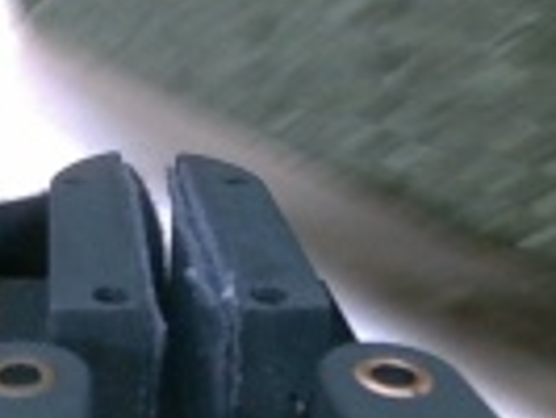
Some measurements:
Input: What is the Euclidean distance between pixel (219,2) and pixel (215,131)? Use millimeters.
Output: approx. 43mm
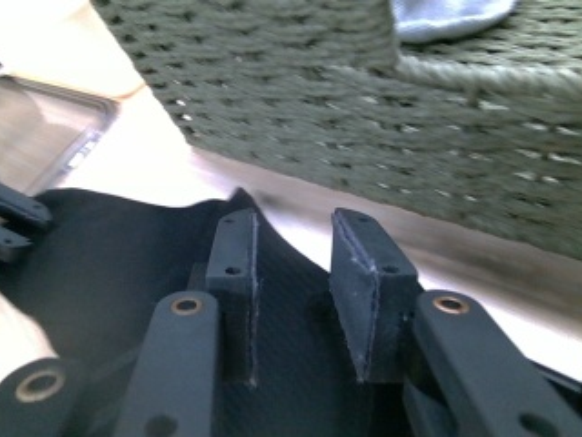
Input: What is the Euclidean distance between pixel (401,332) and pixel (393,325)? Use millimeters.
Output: approx. 2mm
